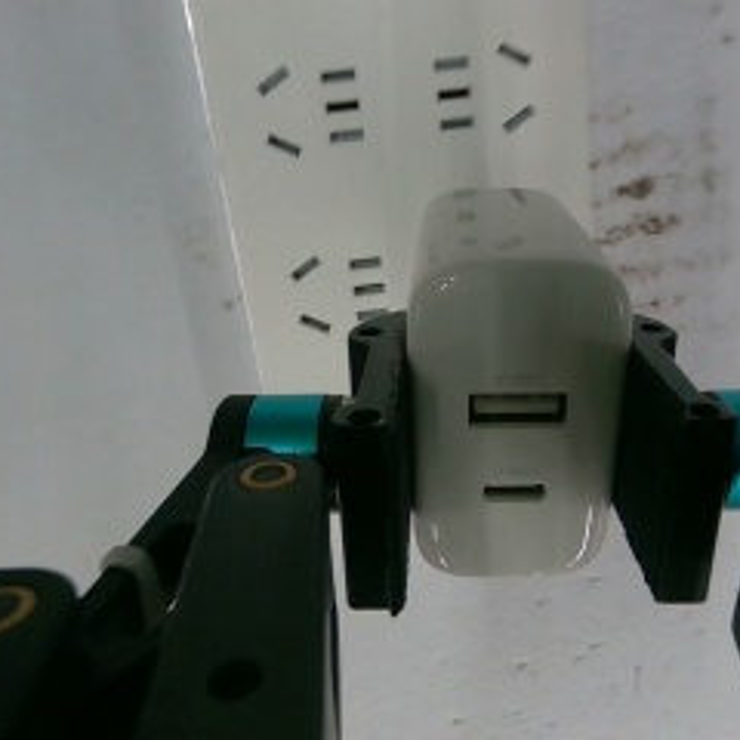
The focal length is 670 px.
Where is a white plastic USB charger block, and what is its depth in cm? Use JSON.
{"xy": [513, 377], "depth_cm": 9.4}
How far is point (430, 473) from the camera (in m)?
0.102
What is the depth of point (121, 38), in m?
0.166
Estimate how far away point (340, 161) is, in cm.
15.5
